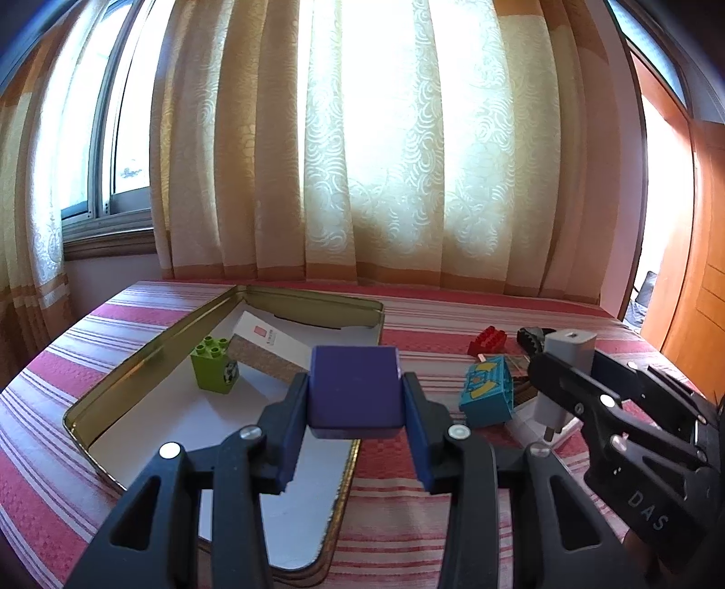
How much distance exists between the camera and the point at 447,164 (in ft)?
1.422

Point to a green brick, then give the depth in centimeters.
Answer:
[215,367], 21.0 centimeters

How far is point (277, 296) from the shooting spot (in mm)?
346

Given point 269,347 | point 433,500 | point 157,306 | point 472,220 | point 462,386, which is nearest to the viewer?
point 433,500

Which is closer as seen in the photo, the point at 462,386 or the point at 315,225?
the point at 462,386

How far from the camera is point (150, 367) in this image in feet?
0.653

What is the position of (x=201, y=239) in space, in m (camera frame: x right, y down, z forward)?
(-0.291, -0.134, 0.457)

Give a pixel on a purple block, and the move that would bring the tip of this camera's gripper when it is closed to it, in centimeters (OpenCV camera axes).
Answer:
[355,390], offset (0.0, -0.2, -2.2)

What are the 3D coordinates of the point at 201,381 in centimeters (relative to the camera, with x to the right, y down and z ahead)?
(-13.7, 6.4, 21.5)

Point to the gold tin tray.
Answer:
[90, 399]

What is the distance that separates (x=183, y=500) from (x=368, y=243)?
49.1cm

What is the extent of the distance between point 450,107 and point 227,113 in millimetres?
390

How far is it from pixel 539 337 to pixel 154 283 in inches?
27.21

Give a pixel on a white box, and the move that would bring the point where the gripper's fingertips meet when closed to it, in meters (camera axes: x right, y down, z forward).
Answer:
(271, 340), offset (-0.071, -0.009, 0.100)

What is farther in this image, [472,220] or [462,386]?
[472,220]

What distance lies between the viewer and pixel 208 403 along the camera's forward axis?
206 millimetres

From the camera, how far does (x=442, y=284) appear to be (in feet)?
1.756

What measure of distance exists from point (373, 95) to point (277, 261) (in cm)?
35.0

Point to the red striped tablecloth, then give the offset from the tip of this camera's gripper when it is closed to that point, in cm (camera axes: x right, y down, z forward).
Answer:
(407,521), offset (3.4, 9.8, 0.4)

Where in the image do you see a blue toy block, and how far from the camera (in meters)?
(487, 397), 0.195 meters

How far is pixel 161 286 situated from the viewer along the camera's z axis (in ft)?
1.497

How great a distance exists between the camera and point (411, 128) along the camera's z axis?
38.1 centimetres

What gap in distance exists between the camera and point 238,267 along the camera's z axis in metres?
0.489
